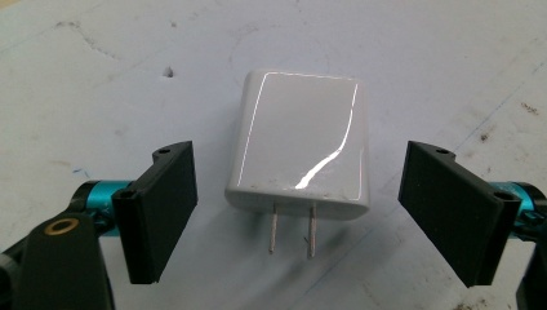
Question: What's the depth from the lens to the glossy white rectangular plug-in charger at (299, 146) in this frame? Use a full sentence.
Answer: The camera depth at the glossy white rectangular plug-in charger at (299, 146) is 3.6 inches.

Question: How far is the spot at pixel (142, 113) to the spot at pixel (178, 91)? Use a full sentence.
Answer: The estimated distance from the spot at pixel (178, 91) to the spot at pixel (142, 113) is 0.8 inches.

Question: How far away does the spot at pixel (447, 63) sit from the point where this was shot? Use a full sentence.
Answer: The distance from the camera to the spot at pixel (447, 63) is 5.7 inches.

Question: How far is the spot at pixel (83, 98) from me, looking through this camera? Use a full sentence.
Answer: From where the picture was taken, the spot at pixel (83, 98) is about 5.1 inches away.

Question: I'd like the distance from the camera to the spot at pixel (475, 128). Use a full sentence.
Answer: From where the picture was taken, the spot at pixel (475, 128) is about 5.1 inches away.

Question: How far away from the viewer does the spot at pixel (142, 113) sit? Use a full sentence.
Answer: Looking through the camera, the spot at pixel (142, 113) is about 5.0 inches away.

